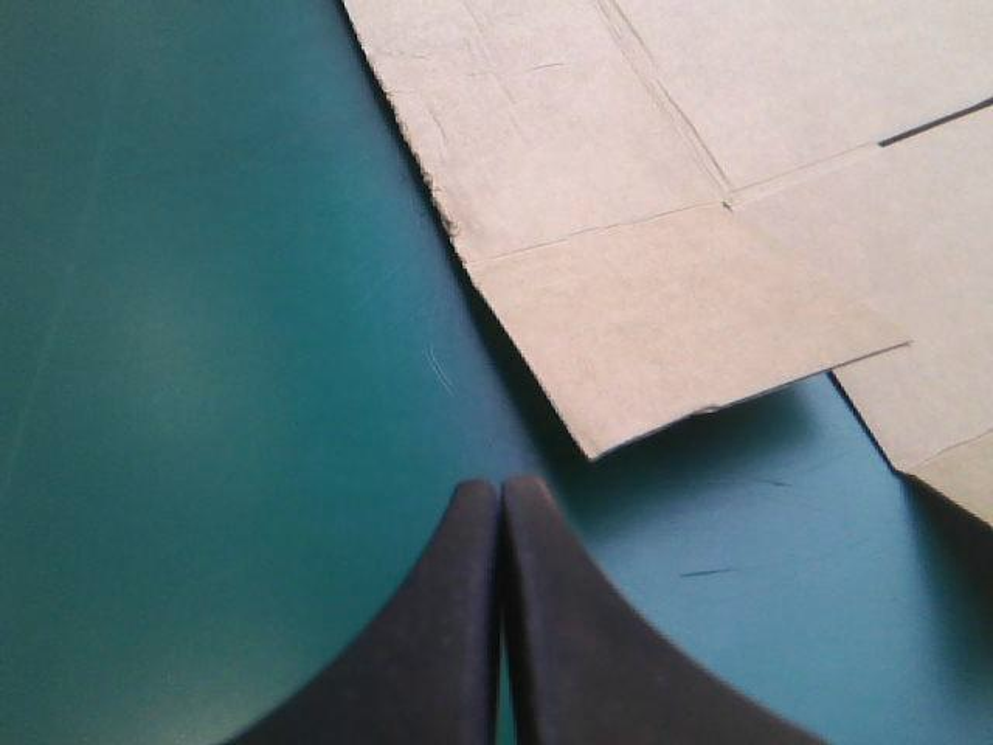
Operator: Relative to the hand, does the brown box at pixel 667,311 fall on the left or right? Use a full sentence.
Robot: With respect to the fingers, the brown box at pixel 667,311 is located on the right.
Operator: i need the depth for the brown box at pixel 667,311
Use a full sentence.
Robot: Measured from the camera, the brown box at pixel 667,311 is 236 mm away.
